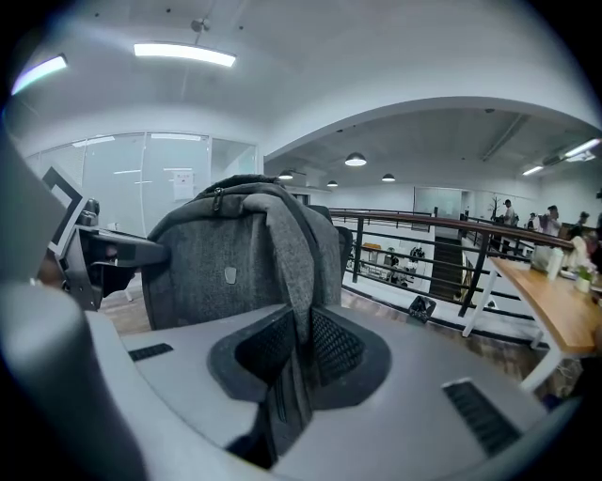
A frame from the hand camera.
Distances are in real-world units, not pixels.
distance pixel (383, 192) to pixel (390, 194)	0.4 m
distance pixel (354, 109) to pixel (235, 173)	2.4 m
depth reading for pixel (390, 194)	6.0 m
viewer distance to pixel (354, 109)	1.3 m
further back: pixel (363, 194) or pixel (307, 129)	pixel (363, 194)
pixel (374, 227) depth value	7.2 m
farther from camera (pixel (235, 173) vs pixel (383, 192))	pixel (383, 192)
